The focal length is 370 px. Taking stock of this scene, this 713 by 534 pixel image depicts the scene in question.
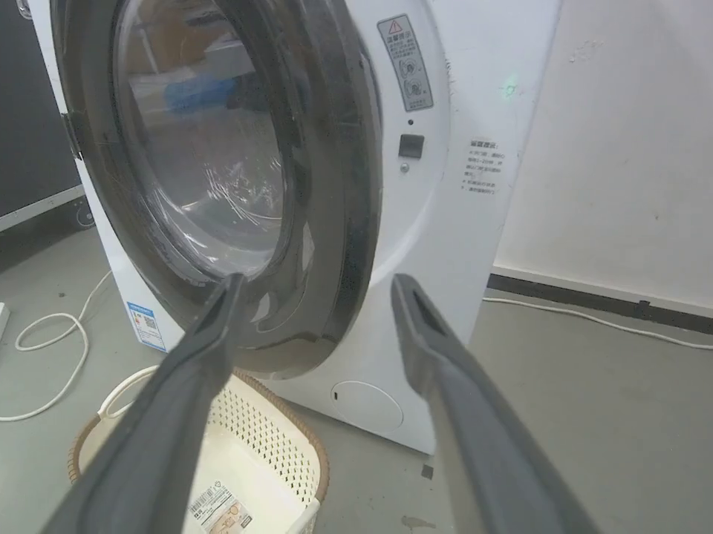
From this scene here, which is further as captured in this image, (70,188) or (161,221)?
(70,188)

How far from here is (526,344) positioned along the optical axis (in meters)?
0.833

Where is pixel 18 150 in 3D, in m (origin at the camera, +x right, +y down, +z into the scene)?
(-0.966, -0.336, 0.895)

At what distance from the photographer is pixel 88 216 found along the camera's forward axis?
3.921 feet

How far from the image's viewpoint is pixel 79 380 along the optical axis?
2.158 feet

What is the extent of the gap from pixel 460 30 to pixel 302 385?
1.687 feet

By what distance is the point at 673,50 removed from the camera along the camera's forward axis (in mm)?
662

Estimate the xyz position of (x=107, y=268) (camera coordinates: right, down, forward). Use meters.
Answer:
(-0.747, 0.006, 0.997)

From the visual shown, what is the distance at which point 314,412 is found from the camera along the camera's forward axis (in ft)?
2.122

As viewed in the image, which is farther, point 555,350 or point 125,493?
point 555,350

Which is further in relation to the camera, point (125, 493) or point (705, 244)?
point (705, 244)

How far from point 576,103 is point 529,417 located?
599 mm

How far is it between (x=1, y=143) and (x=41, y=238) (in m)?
0.410

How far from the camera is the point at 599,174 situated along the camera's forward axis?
792mm

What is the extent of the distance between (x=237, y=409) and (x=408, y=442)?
10.70 inches

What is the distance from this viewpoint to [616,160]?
0.771 meters

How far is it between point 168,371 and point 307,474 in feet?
1.581

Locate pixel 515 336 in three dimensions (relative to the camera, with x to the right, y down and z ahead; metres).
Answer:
(0.351, 0.155, 0.855)

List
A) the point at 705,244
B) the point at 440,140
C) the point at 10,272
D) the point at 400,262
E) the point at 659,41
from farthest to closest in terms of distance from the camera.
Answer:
1. the point at 10,272
2. the point at 705,244
3. the point at 659,41
4. the point at 400,262
5. the point at 440,140

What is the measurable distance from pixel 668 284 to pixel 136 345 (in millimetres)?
1183

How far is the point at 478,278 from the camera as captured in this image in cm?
39.3

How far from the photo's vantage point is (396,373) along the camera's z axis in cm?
50.5

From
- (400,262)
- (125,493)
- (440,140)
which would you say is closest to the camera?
(125,493)
